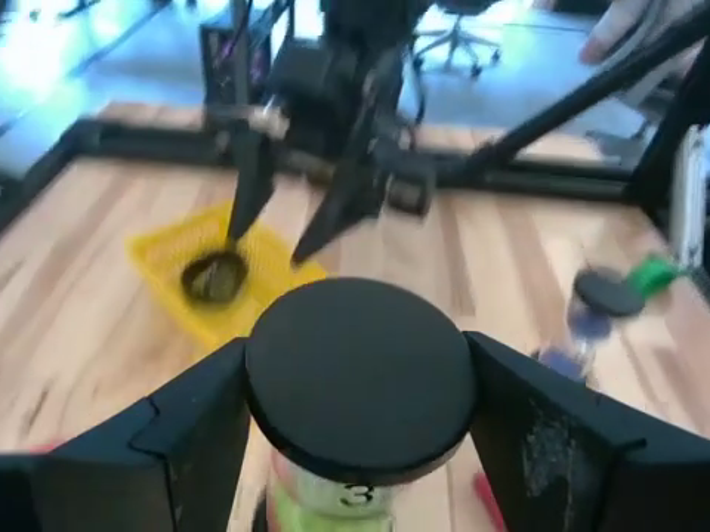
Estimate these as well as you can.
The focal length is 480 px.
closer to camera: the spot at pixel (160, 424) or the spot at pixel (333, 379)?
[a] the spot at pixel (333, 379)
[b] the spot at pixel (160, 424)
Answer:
b
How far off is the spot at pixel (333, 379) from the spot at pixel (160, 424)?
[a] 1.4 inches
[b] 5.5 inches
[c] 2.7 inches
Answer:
a
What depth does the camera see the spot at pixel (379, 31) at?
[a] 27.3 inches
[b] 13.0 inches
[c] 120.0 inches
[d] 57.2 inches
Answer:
b
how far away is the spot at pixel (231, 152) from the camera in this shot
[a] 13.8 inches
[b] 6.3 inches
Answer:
a
